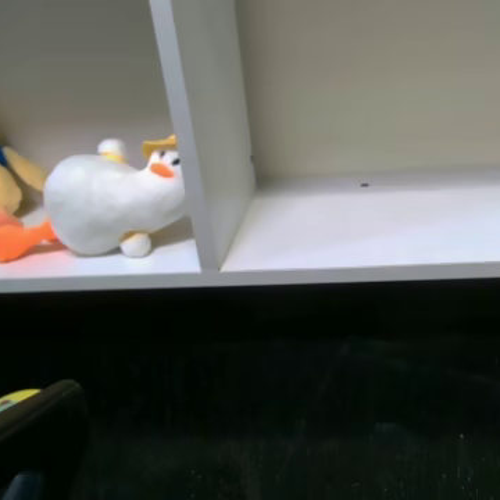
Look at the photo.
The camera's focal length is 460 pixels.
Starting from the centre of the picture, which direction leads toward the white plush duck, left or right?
Left

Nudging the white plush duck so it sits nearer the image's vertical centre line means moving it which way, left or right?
Right

